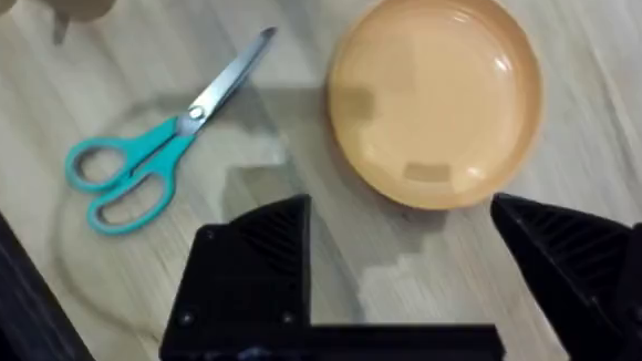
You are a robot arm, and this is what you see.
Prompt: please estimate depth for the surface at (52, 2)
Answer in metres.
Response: roughly 0.316m

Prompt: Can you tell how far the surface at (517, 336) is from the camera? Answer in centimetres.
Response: roughly 37.3cm

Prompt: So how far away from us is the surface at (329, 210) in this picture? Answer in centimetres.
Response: roughly 34.8cm

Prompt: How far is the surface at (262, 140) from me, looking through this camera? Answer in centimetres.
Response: roughly 33.9cm

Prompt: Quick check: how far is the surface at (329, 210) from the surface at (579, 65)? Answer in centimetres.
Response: roughly 26.4cm

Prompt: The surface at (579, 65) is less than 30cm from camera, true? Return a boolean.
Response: false

